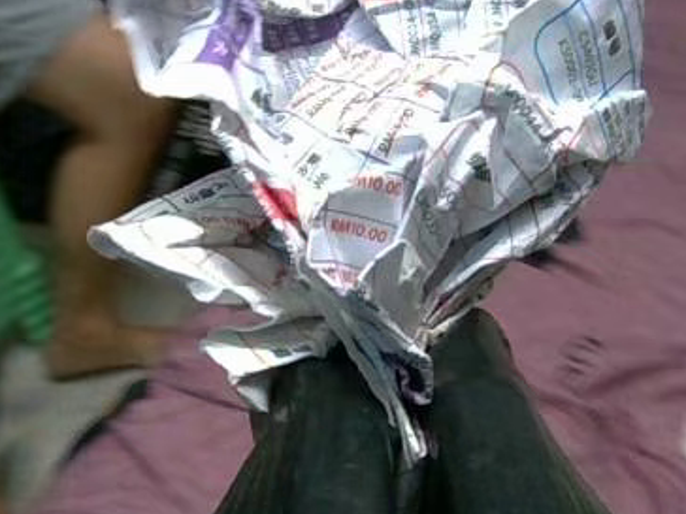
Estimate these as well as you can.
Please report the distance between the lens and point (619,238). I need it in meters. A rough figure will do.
About 0.75 m from the camera.
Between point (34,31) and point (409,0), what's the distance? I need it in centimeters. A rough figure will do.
87 cm
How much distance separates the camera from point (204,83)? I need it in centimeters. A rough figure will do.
Somewhere near 10 cm.
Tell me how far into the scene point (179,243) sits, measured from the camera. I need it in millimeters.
Estimated at 96 mm.
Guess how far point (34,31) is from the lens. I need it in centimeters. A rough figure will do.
Approximately 88 cm.
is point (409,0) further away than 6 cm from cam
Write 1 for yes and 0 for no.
1
